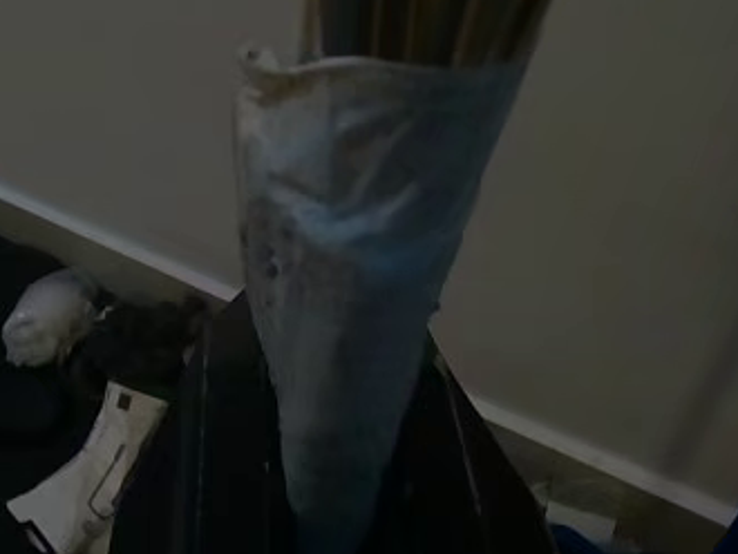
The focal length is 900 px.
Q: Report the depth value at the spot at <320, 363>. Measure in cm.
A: 6.2 centimeters
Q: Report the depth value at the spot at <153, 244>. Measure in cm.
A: 85.4 centimeters
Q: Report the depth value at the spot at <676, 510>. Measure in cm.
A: 74.4 centimeters
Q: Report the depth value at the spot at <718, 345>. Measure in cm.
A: 64.0 centimeters
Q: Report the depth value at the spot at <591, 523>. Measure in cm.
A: 78.8 centimeters
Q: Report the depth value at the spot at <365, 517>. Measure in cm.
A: 7.0 centimeters
